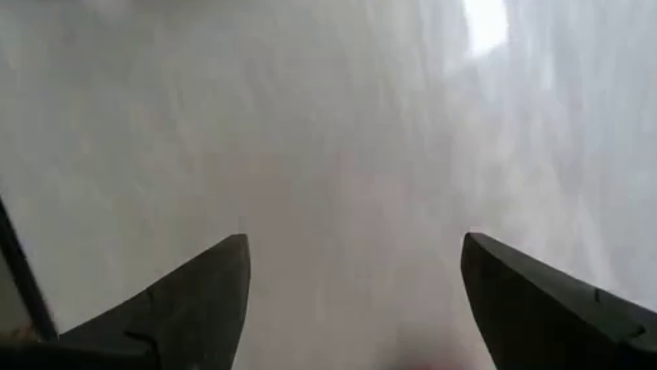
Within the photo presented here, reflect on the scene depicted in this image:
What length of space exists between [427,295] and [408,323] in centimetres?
2.2

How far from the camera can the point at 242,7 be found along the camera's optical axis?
0.839 feet

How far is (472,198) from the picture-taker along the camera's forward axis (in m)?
0.261

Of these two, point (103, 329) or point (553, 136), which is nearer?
point (103, 329)

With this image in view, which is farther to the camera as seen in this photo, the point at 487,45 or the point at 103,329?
the point at 487,45

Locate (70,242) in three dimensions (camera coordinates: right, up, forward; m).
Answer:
(-0.183, -0.041, 0.292)

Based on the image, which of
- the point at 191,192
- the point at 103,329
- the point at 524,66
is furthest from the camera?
the point at 191,192

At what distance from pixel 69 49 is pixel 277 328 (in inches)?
9.08

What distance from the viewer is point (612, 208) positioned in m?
0.255

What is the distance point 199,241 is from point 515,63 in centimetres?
22.5

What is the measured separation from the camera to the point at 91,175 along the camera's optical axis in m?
0.283

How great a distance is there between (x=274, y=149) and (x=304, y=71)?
5.1cm

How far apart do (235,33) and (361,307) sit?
192mm

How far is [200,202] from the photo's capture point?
10.96 inches

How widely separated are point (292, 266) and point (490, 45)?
0.181 m

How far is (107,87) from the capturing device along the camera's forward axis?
272 millimetres

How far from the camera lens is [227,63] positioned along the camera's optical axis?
0.262 metres

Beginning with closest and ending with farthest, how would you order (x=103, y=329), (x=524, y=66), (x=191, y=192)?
(x=103, y=329), (x=524, y=66), (x=191, y=192)

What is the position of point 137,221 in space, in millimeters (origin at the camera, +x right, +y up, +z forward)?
(-130, -25, 285)

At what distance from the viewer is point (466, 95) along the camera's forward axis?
0.252m

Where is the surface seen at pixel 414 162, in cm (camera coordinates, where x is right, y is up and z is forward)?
(5.2, 1.4, 26.1)

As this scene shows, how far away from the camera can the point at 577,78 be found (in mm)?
245

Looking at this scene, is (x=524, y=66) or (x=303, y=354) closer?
(x=524, y=66)
